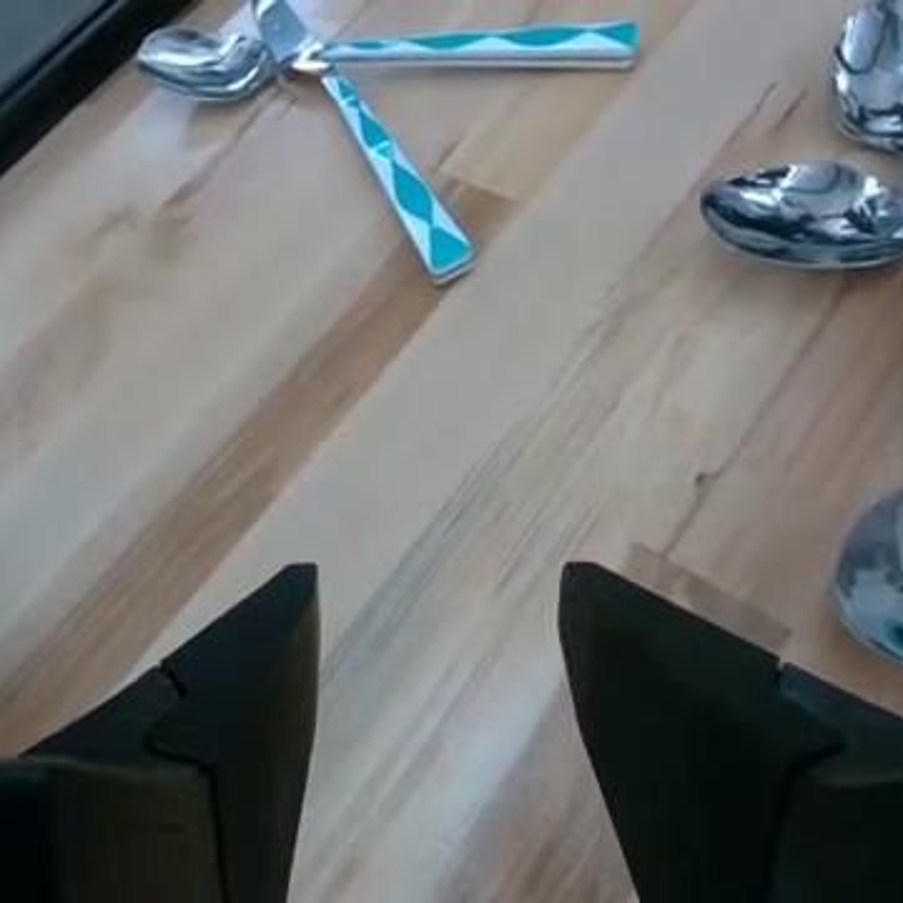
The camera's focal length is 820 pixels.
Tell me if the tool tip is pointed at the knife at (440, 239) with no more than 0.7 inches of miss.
no
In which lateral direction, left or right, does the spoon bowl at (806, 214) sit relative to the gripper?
right
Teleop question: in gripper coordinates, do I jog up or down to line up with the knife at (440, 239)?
up
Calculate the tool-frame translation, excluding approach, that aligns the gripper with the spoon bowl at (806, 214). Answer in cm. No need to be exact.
right: 11, then up: 4
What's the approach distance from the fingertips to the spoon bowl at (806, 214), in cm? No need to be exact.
13
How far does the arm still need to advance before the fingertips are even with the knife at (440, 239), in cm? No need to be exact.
17
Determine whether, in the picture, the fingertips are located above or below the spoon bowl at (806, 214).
below
